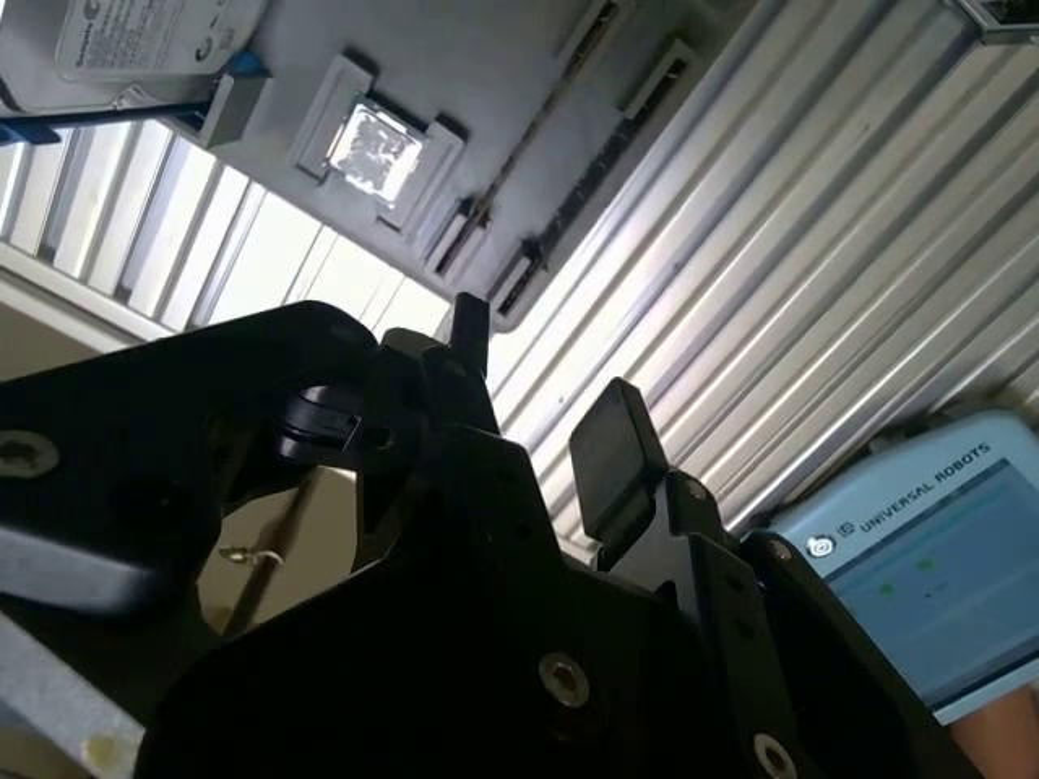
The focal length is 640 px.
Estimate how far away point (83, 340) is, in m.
0.355
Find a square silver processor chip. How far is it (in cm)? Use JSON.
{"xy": [377, 150], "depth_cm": 28.7}
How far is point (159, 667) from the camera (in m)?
0.061
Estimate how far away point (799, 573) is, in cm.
10.6
